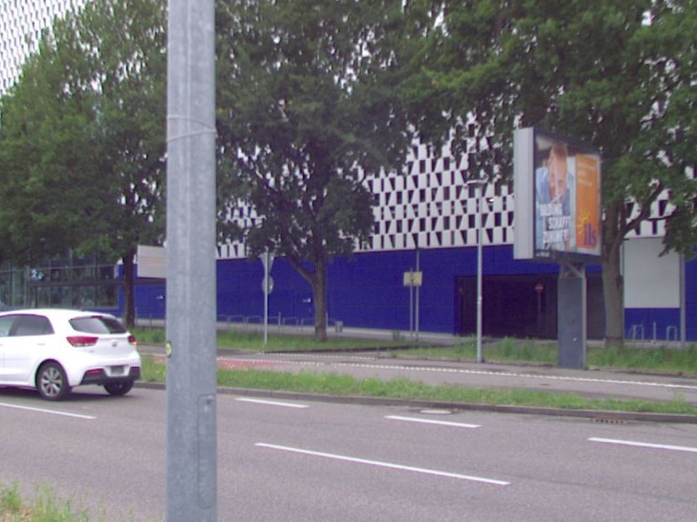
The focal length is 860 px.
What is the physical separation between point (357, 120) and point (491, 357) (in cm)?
949

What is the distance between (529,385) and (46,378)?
9.10 m

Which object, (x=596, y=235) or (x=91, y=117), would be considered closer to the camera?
(x=596, y=235)

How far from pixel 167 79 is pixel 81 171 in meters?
37.3

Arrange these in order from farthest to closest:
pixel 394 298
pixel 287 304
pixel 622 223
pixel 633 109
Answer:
pixel 287 304
pixel 394 298
pixel 622 223
pixel 633 109

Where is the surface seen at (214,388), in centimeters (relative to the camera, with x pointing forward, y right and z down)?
(1534, -245, 226)

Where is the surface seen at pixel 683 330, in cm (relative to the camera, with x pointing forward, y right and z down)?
(3825, 1452, 296)

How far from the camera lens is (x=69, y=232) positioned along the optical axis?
122 ft

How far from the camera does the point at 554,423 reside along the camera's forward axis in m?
12.1

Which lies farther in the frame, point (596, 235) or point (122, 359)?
point (596, 235)

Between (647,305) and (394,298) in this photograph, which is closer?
(647,305)

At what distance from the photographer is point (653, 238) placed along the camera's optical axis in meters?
32.7

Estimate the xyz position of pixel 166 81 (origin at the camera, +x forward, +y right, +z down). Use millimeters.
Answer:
(3038, -650, -622)

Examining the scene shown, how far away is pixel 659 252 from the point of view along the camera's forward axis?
32.2 metres

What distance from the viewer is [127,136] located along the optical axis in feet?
117

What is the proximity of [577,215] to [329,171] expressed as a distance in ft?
40.3

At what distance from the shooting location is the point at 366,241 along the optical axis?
128 feet

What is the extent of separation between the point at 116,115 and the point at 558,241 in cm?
2188

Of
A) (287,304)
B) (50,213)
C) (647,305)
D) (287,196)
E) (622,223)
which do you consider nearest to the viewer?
(622,223)

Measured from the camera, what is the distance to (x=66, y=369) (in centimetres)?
1304

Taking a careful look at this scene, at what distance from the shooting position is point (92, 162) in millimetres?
38834

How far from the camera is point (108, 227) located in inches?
1477

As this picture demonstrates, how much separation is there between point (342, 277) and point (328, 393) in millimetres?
33912
